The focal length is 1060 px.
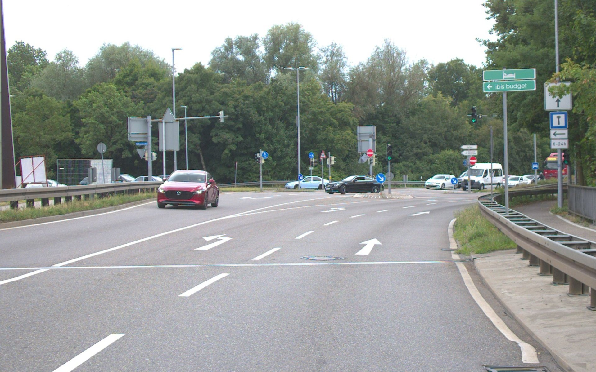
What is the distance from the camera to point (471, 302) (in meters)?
12.6

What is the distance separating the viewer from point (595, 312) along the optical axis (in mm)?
10866

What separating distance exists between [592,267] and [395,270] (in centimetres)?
693

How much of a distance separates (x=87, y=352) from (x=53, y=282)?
17.7 ft

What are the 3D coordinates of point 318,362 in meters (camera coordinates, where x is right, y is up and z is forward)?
(0.18, -1.44, 8.54)

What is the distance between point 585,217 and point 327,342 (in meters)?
22.6

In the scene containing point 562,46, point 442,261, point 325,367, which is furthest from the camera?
point 562,46

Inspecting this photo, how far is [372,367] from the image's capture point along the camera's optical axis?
832 centimetres

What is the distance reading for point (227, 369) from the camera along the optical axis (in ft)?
26.5

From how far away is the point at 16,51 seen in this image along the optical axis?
64850mm

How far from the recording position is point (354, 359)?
28.5 ft

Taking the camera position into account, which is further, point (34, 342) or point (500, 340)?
point (500, 340)

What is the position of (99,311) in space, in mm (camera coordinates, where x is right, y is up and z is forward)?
(-2050, -1342, 11090)

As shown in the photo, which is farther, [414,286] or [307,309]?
[414,286]

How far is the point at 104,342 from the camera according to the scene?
9095 mm

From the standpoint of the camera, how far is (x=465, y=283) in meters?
14.9

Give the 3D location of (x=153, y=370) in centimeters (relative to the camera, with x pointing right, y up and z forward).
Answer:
(-107, -141, 798)

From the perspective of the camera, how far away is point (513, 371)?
27.5ft

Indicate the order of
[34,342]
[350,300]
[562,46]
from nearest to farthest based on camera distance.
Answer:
[34,342] → [350,300] → [562,46]

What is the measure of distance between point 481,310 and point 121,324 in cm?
410

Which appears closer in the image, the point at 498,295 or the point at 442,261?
the point at 498,295

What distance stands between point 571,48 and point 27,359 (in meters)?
34.0

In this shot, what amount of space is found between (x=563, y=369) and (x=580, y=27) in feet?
103
